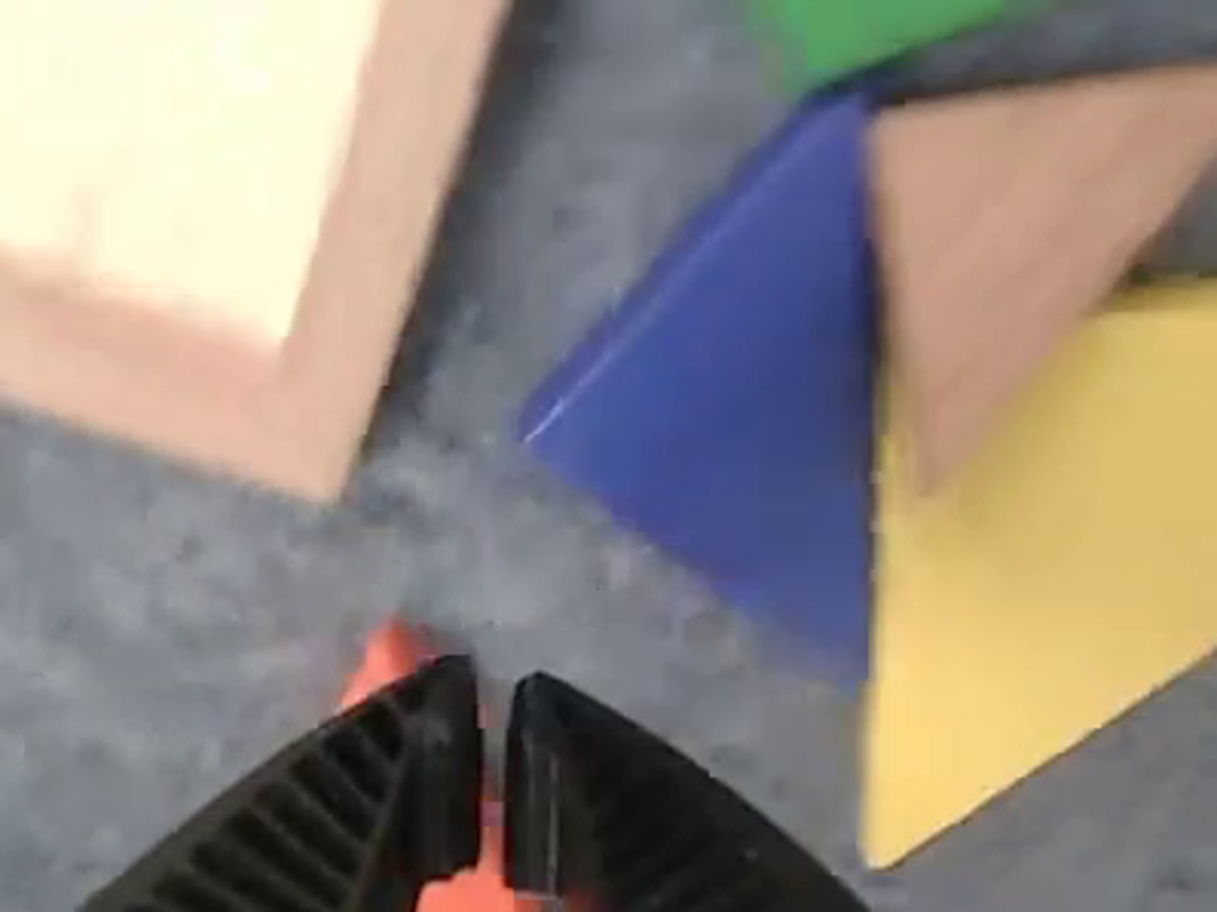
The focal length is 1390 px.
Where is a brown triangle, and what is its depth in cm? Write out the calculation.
Pixel: (1025, 209)
Endpoints: (897, 111), (1111, 289)
Apparent size = sqrt((1111 - 897)**2 + (289 - 111)**2) = 278 px
Actual size ~ 2.5 cm
Depth = focal length * actual size / apparent size = 1390 * 2.5 / 278 = 12.5 cm
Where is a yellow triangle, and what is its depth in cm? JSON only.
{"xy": [1145, 515], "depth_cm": 13.8}
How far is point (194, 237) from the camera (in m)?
0.131
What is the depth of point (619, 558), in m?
0.152
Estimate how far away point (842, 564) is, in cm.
14.4
